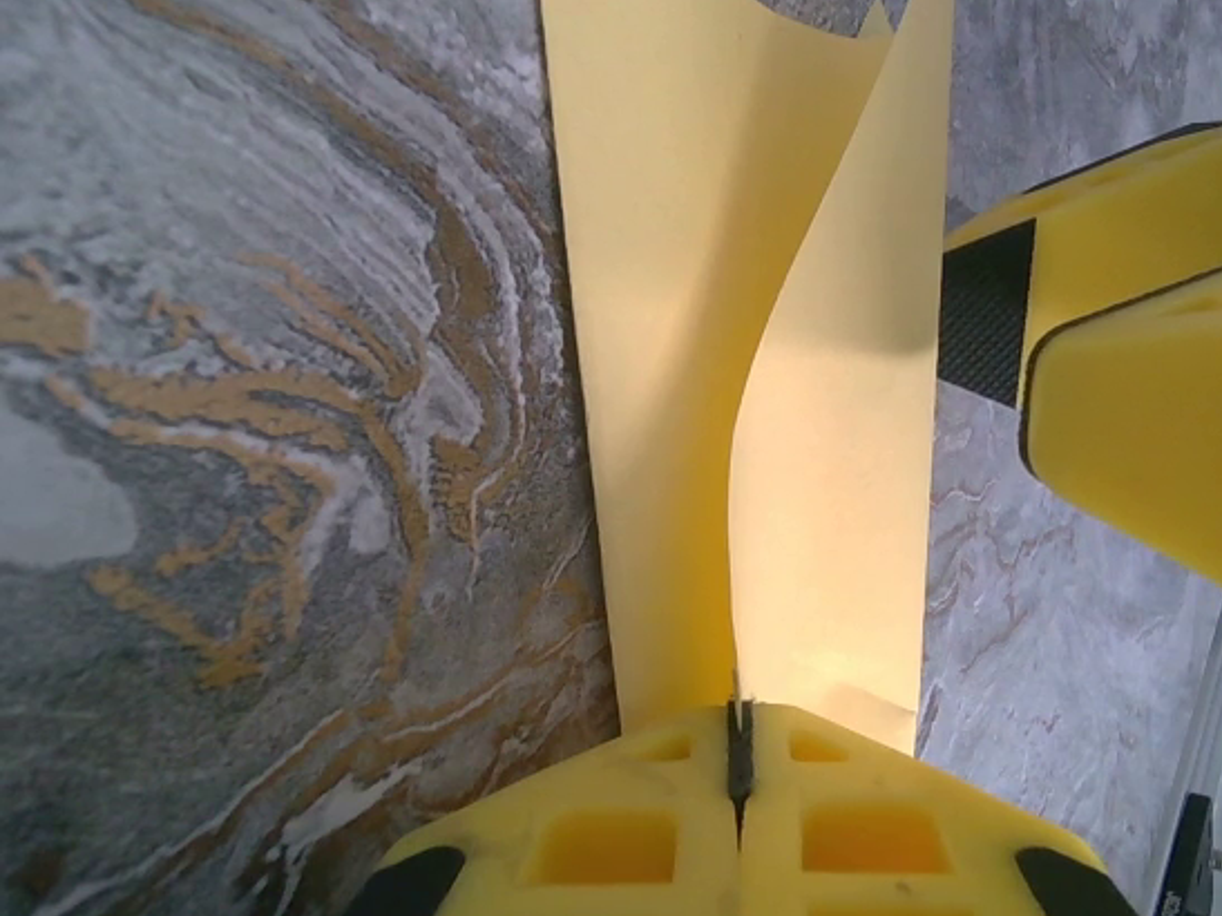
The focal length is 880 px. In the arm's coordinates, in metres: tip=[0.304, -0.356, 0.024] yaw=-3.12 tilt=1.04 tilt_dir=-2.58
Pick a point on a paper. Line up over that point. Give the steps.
Paper: pixel (751, 157)
Spot straight below the gripper: (662, 739)
Error right in the image ≈ 0.010 m
Error up in the image ≈ 0.068 m
Image right, in the arm's axes = (cos(yaw), sin(yaw)) = (cos(-3.12), sin(-3.12)) = (-1.000, -0.022)
Image up, in the arm's axes = (-sin(yaw), cos(yaw)) = (0.022, -1.000)
Move = error right · image right + error up · image up = 0.010 · (-1.000, -0.022) + 0.068 · (0.022, -1.000) = (-0.009, -0.068) m
New position = tip + move = (0.304, -0.356) + (-0.009, -0.068) = (0.295, -0.424) m
Length of the move = √((-0.009)² + (-0.068)²) = 0.069 m
Lined up before the move (within 0.02 m)? 0.069 ≥ 0.02, so no
